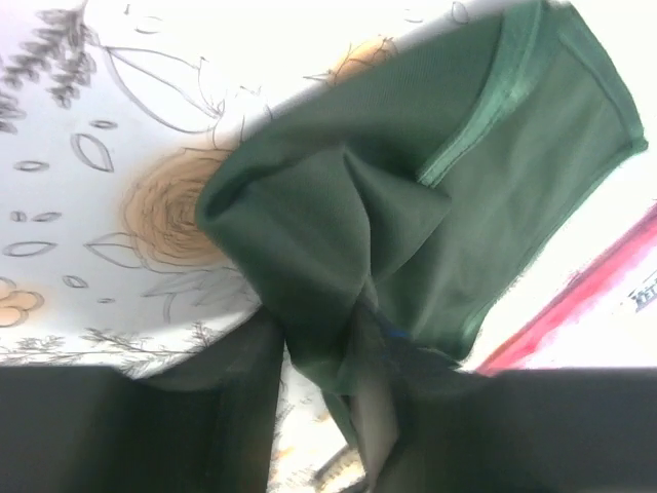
- In this picture, how far from the camera is the point at 354,134, in mm? Roughly is fine. Format: JSON
- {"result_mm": 116}
- Report the depth value at the point at 528,139. (in mm) Roughly is fine. Format: JSON
- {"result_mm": 168}
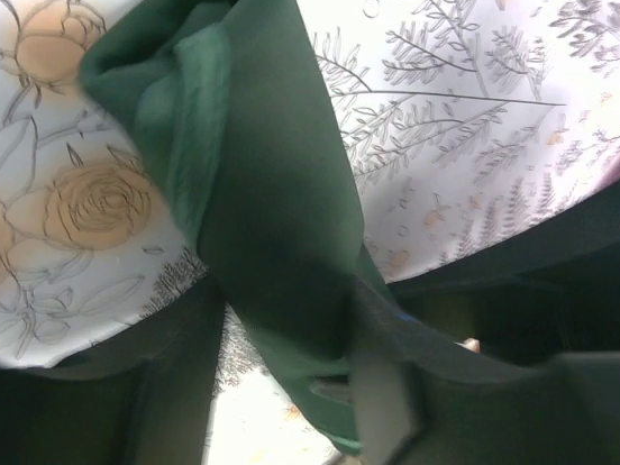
- In this picture, how far from the camera is the point at 242,165, in mm? Roughly is fine. Format: JSON
- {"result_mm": 107}
- Report the depth value at the point at 520,302. (in mm) Roughly is fine. Format: JSON
- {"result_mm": 170}
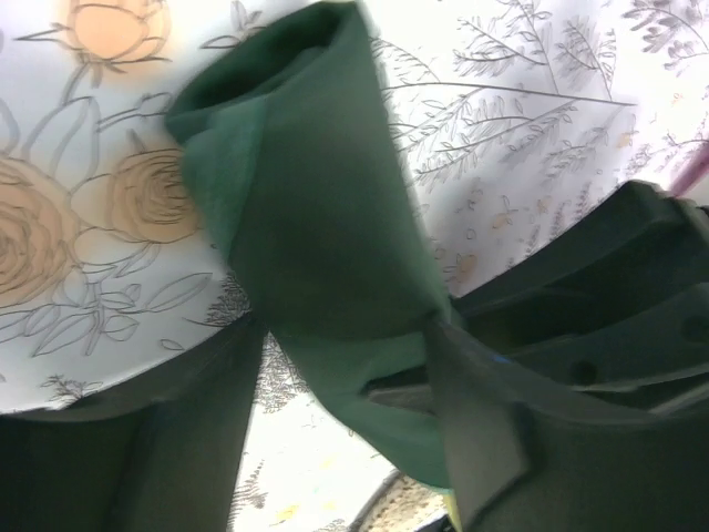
- In this picture, how far from the camera is the point at 501,101, in mm? Roughly is fine. Format: JSON
- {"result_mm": 157}
- Report the depth value at the point at 326,389. (in mm) Roughly is fine. Format: JSON
- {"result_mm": 167}
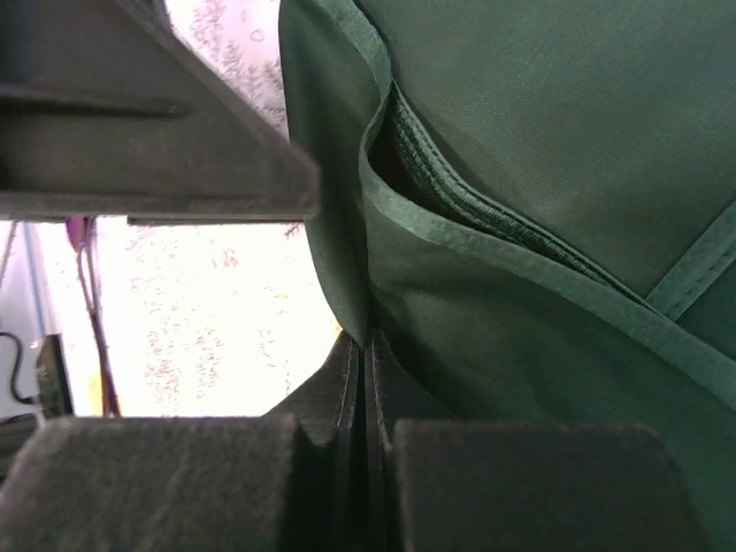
- In this picture, how far from the camera is the point at 546,197, in mm? Roughly is fine. Format: JSON
- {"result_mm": 116}
- Report the depth value at the point at 437,81. (in mm) Roughly is fine. Format: JSON
- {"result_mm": 138}
